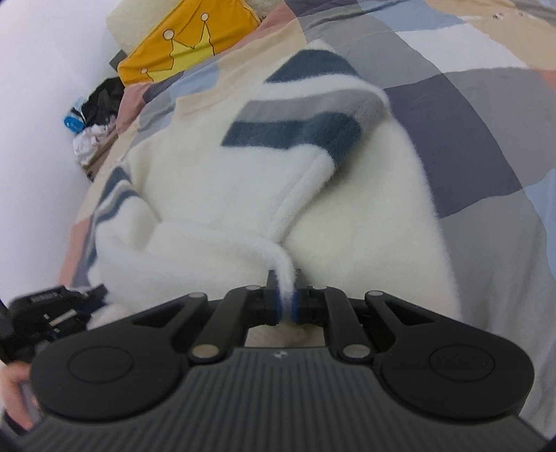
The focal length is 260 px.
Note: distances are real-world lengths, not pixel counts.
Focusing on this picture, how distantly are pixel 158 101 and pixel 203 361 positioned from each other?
0.843 meters

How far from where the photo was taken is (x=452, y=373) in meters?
0.041

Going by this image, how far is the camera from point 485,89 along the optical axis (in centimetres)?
20.2

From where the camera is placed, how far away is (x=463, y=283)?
12.6 centimetres

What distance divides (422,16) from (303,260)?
1.877ft

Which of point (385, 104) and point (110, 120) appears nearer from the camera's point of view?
point (385, 104)

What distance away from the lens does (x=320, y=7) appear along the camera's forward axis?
515 millimetres

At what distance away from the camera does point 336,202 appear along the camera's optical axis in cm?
16.7

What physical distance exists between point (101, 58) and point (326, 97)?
153.8cm

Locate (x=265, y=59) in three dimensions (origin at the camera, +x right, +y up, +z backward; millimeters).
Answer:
(-37, 359, -516)

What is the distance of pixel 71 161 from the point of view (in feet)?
3.364

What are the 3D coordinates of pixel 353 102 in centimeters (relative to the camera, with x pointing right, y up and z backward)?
(6.2, 9.7, -20.1)

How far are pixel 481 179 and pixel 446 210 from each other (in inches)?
1.82

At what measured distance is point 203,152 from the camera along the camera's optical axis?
33.7 cm

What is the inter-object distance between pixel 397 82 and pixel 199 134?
0.297 m

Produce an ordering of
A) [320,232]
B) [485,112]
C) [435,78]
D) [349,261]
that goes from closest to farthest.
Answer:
[349,261] → [320,232] → [485,112] → [435,78]

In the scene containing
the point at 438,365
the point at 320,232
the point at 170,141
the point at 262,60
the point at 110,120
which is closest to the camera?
the point at 438,365

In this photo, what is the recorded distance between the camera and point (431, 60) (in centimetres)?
27.1

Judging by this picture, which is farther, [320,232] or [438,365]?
[320,232]

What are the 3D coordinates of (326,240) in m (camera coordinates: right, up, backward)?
(0.027, -0.015, -0.154)

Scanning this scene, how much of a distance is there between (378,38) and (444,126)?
0.920ft

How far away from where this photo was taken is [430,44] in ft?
0.967
